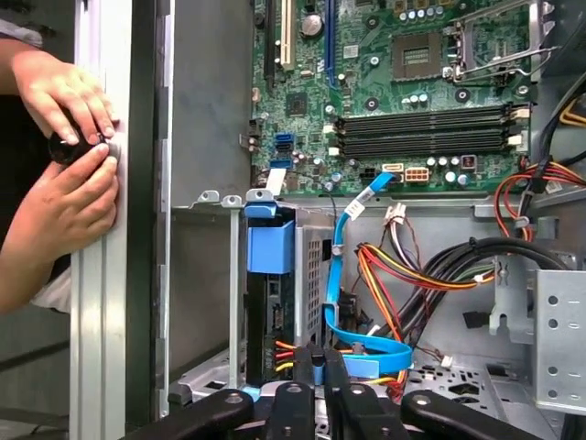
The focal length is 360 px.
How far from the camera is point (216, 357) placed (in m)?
0.273

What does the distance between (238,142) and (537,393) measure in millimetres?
290

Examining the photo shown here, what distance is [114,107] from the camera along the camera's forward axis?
449 mm

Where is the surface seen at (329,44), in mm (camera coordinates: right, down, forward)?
(33, -166, 333)

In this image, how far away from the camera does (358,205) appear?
278 mm

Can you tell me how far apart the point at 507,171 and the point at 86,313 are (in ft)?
1.631

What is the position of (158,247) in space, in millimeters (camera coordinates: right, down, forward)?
(-81, 13, 218)

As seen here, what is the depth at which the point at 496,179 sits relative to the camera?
0.289 meters

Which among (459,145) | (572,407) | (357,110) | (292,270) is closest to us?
(572,407)

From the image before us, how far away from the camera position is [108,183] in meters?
0.424

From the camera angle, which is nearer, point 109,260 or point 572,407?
point 572,407

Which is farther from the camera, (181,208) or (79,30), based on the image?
(79,30)

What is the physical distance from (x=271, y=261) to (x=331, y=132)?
16.1cm

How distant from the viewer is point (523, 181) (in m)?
0.281

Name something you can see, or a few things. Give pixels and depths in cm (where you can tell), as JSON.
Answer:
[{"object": "disk", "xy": [269, 315], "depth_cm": 20.9}, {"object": "blue flat cable", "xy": [335, 273]}]

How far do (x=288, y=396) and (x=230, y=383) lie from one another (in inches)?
4.81

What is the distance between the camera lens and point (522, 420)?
22.0 centimetres

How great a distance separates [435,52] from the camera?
305 millimetres
